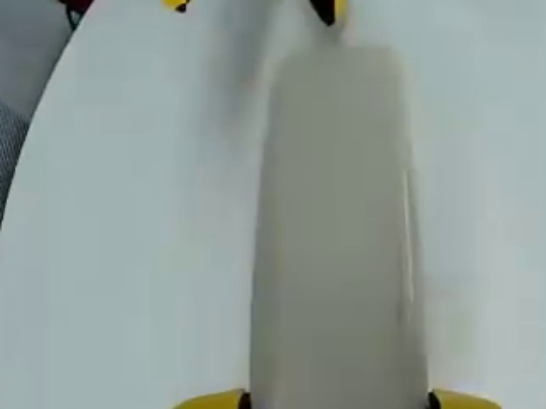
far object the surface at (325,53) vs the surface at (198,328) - The surface at (325,53).
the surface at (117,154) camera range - 21cm.
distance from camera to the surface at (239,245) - 16cm.
